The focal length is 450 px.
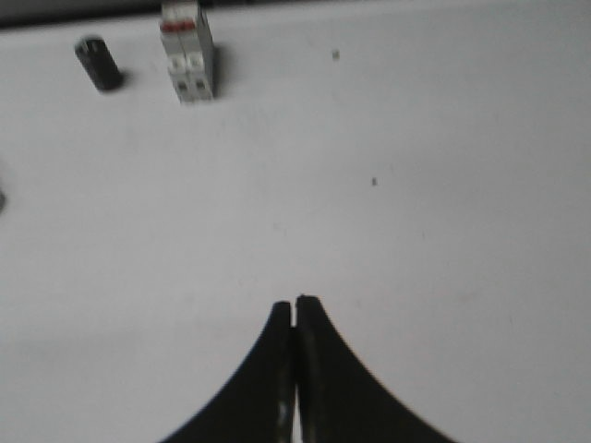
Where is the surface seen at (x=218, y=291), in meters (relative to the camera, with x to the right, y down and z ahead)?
(-0.059, 0.065, 0.365)

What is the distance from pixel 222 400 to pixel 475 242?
1.111 feet

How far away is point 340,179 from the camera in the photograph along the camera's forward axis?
1.357 ft

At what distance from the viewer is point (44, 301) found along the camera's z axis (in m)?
0.370

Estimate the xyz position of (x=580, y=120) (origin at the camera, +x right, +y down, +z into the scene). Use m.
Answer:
(0.270, -0.085, 0.430)

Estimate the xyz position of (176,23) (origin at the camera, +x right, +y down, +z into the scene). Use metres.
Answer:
(-0.107, -0.173, 0.424)

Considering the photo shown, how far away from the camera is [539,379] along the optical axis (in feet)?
1.026

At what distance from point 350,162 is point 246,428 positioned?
372 millimetres

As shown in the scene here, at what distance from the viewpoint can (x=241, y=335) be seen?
0.345 metres

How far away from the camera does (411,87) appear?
18.41 inches

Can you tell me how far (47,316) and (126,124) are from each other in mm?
203

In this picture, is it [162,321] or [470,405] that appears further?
[162,321]

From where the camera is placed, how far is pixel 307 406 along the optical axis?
0.088 meters

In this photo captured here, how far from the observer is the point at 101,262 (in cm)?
38.6

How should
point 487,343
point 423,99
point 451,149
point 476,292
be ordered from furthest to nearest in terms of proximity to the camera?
1. point 423,99
2. point 451,149
3. point 476,292
4. point 487,343

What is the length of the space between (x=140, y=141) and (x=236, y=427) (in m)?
0.428

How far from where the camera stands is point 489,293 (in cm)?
34.7

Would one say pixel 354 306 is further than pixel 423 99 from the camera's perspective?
No

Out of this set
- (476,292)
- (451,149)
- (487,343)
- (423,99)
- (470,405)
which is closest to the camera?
(470,405)

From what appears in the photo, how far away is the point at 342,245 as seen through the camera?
0.379 m

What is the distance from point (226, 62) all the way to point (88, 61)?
0.459 feet

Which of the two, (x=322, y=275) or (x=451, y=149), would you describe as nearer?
(x=322, y=275)

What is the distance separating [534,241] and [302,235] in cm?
18.6
